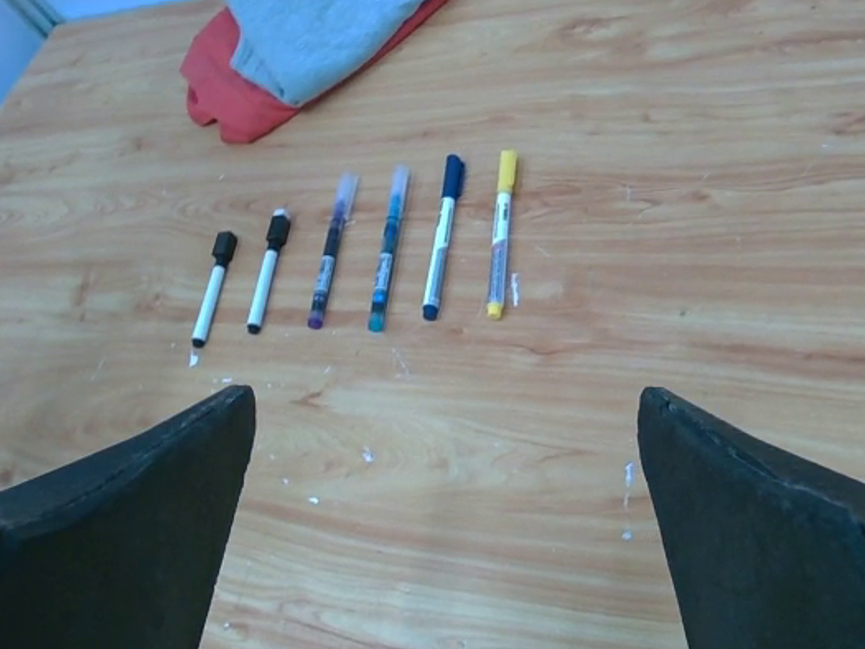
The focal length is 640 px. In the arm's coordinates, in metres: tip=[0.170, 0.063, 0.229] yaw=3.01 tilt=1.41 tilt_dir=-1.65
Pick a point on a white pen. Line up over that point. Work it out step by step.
White pen: at (457, 168)
Where the gripper would land: (565, 567)
Error right in the image ≈ -0.055 m
Error up in the image ≈ 0.288 m
Image right, in the arm's axes = (cos(yaw), sin(yaw)) = (cos(3.01), sin(3.01)) = (-0.991, 0.131)
Image up, in the arm's axes = (-sin(yaw), cos(yaw)) = (-0.131, -0.991)
Move = error right × image right + error up × image up = -0.055 × (-0.991, 0.131) + 0.288 × (-0.131, -0.991) = (0.017, -0.293) m
Target = tip + move = (0.170, 0.063) + (0.017, -0.293) = (0.187, -0.230) m
Distance to move = √(0.017² + (-0.293)²) = 0.293 m
Lined up before the move (within 0.02 m)? 0.293 ≥ 0.02, so no
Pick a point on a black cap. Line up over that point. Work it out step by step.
Black cap: at (226, 242)
Where the gripper would land: (565, 567)
Error right in the image ≈ -0.255 m
Error up in the image ≈ 0.264 m
Image right, in the arm's axes = (cos(yaw), sin(yaw)) = (cos(3.01), sin(3.01)) = (-0.991, 0.131)
Image up, in the arm's axes = (-sin(yaw), cos(yaw)) = (-0.131, -0.991)
Move = error right × image right + error up × image up = -0.255 × (-0.991, 0.131) + 0.264 × (-0.131, -0.991) = (0.218, -0.295) m
Target = tip + move = (0.170, 0.063) + (0.218, -0.295) = (0.388, -0.232) m
Distance to move = √(0.218² + (-0.295)²) = 0.367 m
Lined up before the move (within 0.02 m)? 0.367 ≥ 0.02, so no
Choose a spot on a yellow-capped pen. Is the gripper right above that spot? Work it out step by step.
Yellow-capped pen: at (508, 160)
Where the gripper would land: (565, 567)
Error right in the image ≈ -0.015 m
Error up in the image ≈ 0.282 m
Image right, in the arm's axes = (cos(yaw), sin(yaw)) = (cos(3.01), sin(3.01)) = (-0.991, 0.131)
Image up, in the arm's axes = (-sin(yaw), cos(yaw)) = (-0.131, -0.991)
Move = error right × image right + error up × image up = -0.015 × (-0.991, 0.131) + 0.282 × (-0.131, -0.991) = (-0.022, -0.281) m
Target = tip + move = (0.170, 0.063) + (-0.022, -0.281) = (0.148, -0.218) m
Distance to move = √((-0.022)² + (-0.281)²) = 0.282 m
Lined up (within 0.02 m)? 0.282 ≥ 0.02, so no
